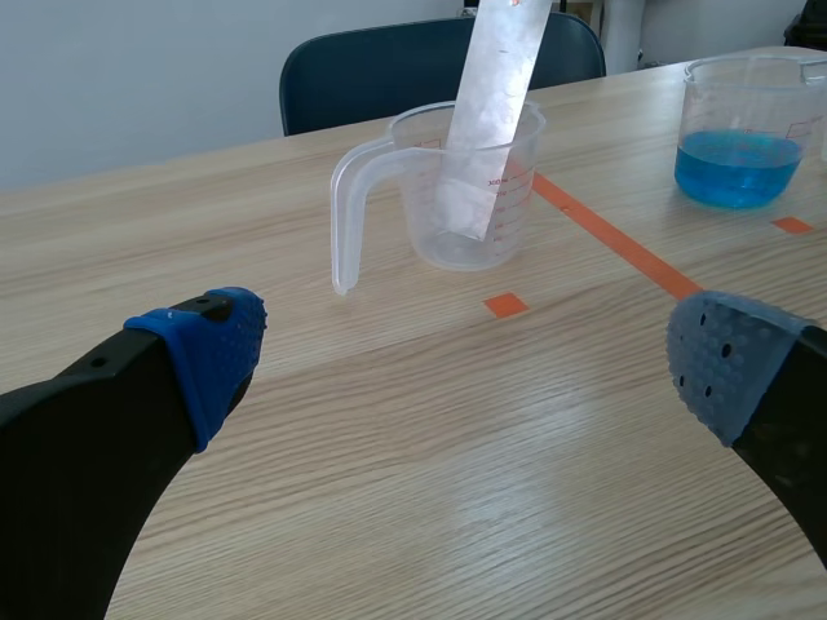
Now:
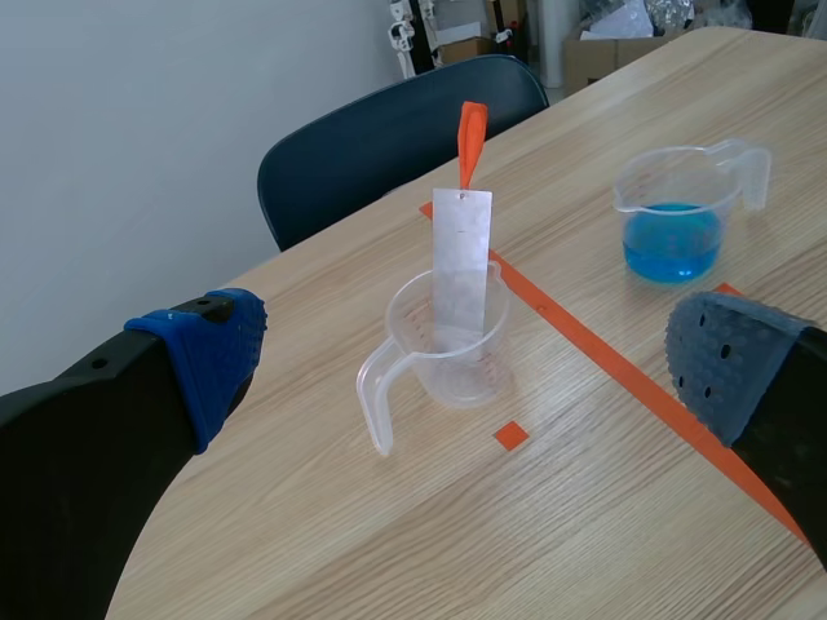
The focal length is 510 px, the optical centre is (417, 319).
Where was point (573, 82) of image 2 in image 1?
hidden
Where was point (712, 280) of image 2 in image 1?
[775, 213]
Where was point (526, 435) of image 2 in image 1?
[525, 308]
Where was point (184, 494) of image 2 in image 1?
[85, 301]
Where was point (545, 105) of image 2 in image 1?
[604, 74]
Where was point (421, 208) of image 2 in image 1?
hidden
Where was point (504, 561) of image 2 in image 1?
[466, 422]
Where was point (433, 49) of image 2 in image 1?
hidden
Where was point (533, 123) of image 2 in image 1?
[587, 83]
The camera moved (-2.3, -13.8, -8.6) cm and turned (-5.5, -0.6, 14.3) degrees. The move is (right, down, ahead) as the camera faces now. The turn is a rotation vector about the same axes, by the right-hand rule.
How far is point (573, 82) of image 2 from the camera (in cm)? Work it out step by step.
In image 1: hidden, so can't triangulate
Depth by eye: about 217.1 cm
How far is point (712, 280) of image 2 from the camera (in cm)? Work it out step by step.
In image 1: (775, 213)
Lens distortion: small
Corrected for the turn = (775, 213) rotated by (5.5, 0.6, -14.3) degrees = (750, 70)
Shift in y = 70 - 280 = -210 px
Pixels from centre = 70 - 319 = -249 px
Depth = (focal length * move down - pixels from centre * move ahead) / shift = (510 * (-13.8) - (-249) * (-8.6)) / (-210) = (-7038 - 2141.4) / (-210) = -9179.4 / (-210) = 43.7 cm
